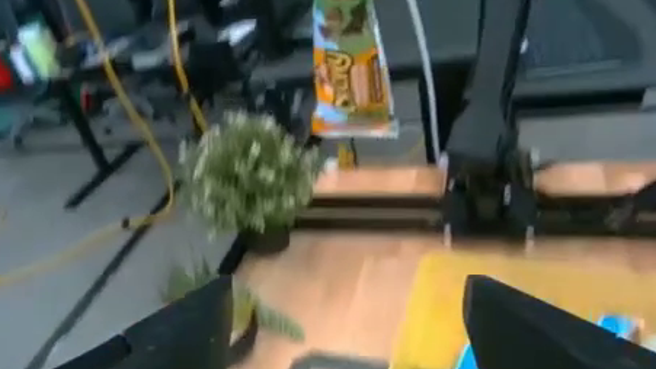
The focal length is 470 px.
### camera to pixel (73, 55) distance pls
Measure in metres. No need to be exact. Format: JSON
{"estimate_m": 2.4}

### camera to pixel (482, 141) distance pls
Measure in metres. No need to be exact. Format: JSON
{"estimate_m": 0.6}

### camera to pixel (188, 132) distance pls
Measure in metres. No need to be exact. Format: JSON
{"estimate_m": 3.6}

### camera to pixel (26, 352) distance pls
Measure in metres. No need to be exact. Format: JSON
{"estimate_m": 1.9}

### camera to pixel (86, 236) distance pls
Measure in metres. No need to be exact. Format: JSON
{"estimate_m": 2.6}

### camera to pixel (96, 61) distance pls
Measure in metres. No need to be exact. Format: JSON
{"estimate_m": 2.2}

